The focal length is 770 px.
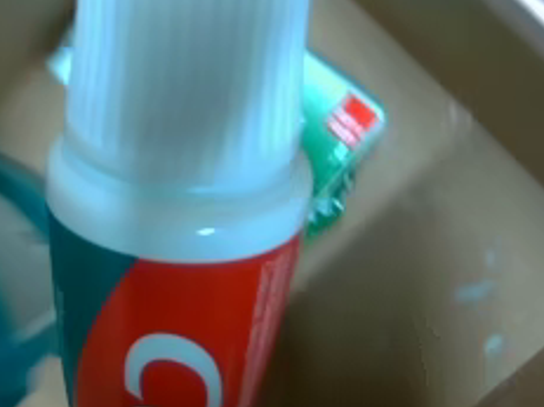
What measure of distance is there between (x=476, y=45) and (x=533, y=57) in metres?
0.023

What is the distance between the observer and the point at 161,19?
4.8 centimetres

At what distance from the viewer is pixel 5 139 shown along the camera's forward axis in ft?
0.825

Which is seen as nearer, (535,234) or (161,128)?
(161,128)

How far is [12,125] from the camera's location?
251mm

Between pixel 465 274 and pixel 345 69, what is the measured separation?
2.99 inches

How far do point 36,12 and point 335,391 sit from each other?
154 mm

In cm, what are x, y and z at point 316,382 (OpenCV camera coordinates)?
(1.4, 6.0, 26.1)

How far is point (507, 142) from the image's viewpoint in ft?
0.808

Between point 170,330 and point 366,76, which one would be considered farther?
point 366,76

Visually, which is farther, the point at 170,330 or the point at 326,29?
the point at 326,29

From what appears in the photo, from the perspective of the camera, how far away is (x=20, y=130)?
0.252 metres

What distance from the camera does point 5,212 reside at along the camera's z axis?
20.1 cm

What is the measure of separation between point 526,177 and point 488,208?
1.5 centimetres

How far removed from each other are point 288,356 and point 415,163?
0.247 ft

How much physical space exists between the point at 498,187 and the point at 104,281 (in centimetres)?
21.9

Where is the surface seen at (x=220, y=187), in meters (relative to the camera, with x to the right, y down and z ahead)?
(-0.004, -0.001, 0.052)

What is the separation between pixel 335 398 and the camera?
0.856 feet

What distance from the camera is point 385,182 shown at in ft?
0.838

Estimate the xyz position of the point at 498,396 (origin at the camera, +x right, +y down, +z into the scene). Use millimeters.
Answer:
(70, 62, 258)

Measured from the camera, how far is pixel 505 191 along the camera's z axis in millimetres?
256
